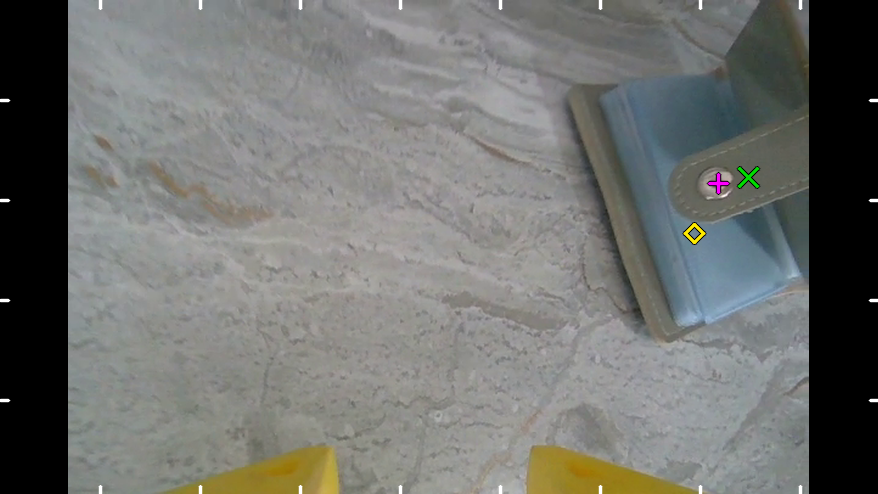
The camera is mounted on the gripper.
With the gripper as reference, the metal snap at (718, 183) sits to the right.
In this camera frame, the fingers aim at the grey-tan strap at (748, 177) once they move up.
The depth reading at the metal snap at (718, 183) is 14.5 centimetres.
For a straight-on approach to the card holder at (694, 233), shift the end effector 9.9 centimetres right and 1.5 centimetres up.
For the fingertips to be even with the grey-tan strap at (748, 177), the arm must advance 7.6 centimetres.
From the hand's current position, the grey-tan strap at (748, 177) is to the right.
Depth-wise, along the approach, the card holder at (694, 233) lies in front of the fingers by 10.4 centimetres.
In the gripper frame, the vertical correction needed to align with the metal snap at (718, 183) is 4.0 centimetres up.
